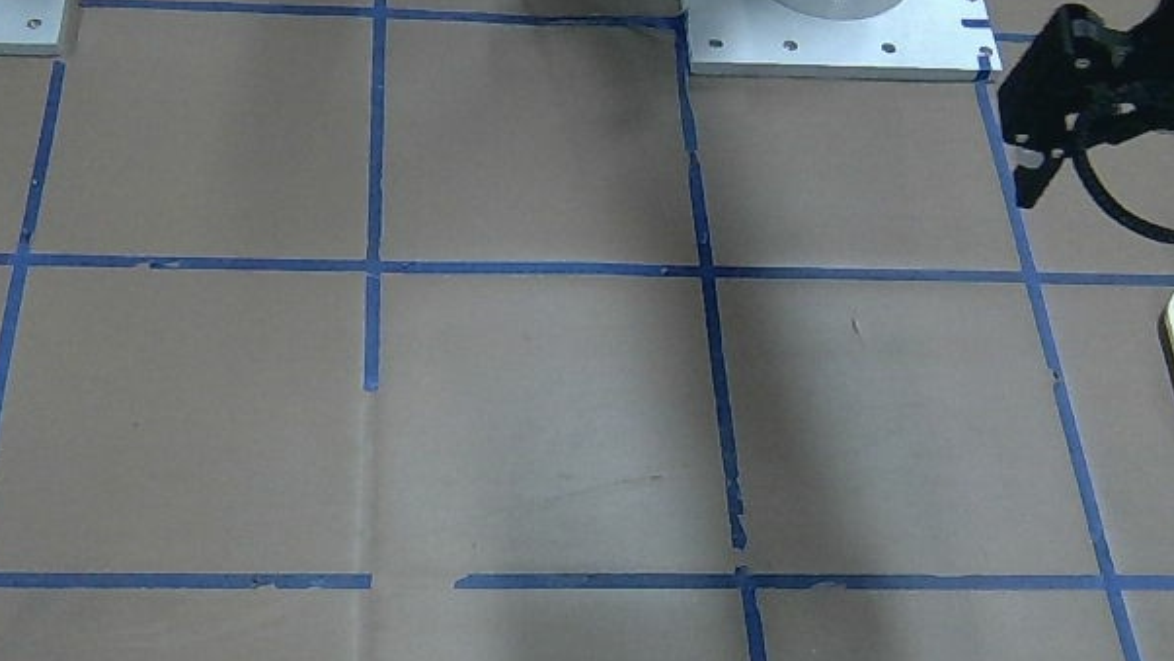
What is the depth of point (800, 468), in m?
0.907
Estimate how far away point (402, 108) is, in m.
1.036
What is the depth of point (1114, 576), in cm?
87.5
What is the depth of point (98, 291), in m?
0.948
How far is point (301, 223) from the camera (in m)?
0.989
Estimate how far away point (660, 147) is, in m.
1.038
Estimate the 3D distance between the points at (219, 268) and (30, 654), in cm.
29.4
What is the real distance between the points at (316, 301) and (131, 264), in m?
0.134
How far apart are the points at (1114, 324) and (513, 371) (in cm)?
43.8
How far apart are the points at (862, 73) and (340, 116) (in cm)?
41.7
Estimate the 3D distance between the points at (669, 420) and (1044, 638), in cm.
27.2
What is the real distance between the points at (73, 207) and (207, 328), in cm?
14.5
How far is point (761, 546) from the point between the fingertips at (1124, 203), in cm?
33.0
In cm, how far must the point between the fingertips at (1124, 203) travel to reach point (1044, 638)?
33.9
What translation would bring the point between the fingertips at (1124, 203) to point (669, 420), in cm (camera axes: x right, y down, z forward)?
-17.0, 10.9, 28.9
